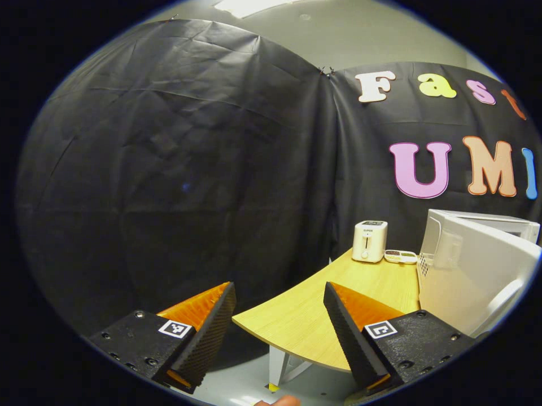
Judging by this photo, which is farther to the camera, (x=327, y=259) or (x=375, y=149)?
(x=327, y=259)

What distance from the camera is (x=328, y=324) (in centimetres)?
27.8

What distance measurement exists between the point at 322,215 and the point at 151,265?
2.588ft

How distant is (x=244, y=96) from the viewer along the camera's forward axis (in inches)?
21.19

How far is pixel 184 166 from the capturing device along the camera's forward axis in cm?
44.4

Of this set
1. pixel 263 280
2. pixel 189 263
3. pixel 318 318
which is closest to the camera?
pixel 318 318

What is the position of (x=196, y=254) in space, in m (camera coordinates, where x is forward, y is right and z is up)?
(0.476, -0.218, -0.169)

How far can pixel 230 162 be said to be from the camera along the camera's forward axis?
53.5 cm

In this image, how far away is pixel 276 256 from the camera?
690mm

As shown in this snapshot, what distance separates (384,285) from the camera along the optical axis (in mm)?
418

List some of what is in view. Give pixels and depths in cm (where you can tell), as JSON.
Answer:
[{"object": "white toaster", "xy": [370, 242], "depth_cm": 62.5}, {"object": "open microwave door", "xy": [467, 281]}]

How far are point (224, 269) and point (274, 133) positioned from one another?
582mm

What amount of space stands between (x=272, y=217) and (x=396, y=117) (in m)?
0.866

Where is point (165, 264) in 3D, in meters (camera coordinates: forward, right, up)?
(0.411, -0.295, -0.189)

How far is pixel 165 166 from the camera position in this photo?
41.0 cm

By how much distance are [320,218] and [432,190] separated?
601 millimetres

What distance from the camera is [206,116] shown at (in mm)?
466

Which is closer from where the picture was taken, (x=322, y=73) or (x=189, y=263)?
(x=189, y=263)
